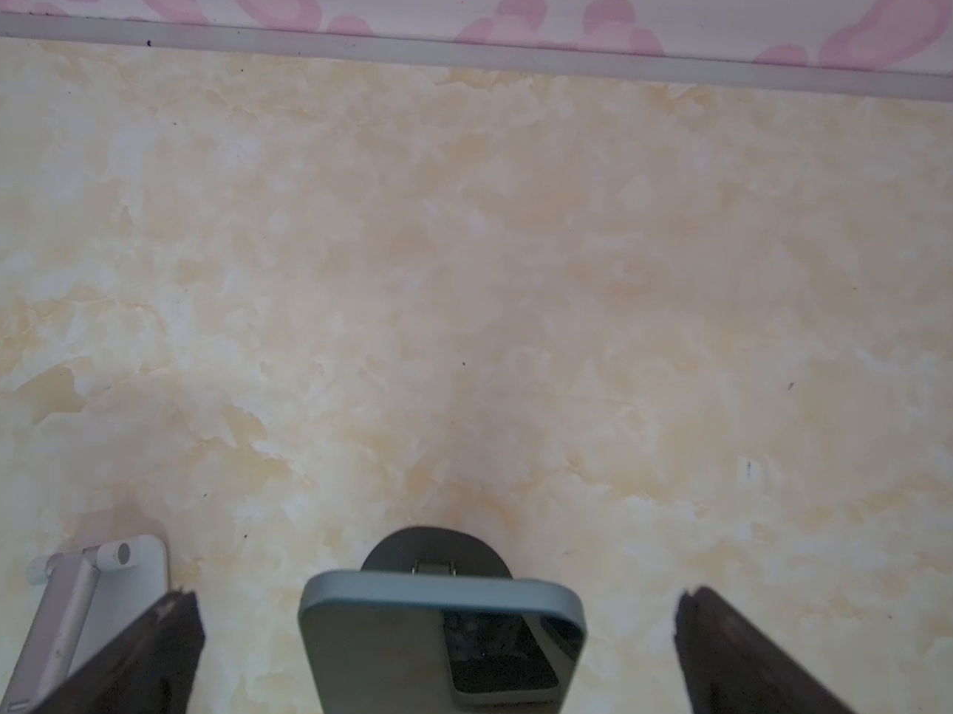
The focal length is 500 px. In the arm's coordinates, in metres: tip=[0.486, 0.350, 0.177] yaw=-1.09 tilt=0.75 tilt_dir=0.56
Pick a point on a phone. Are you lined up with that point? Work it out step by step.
Phone: at (403, 680)
Going straight down, the gripper lands at: (435, 597)
Offset right in the picture: about -0.011 m
Offset up in the picture: about -0.025 m
Picture right, in the arm's axes = (cos(yaw), sin(yaw)) = (cos(-1.09), sin(-1.09)) = (0.462, -0.887)
Picture up, in the arm's axes = (-sin(yaw), cos(yaw)) = (0.887, 0.462)
Move = offset right * picture right + offset up * picture up = -0.011 * (0.462, -0.887) + (-0.025) * (0.887, 0.462) = (-0.027, -0.002) m
Goal = tip + move = (0.486, 0.350) + (-0.027, -0.002) = (0.459, 0.348) m
Distance to move = sqrt((-0.027)^2 + (-0.002)^2) = 0.027 m
Lined up (within 0.02 m)? 0.027 >= 0.02, so no
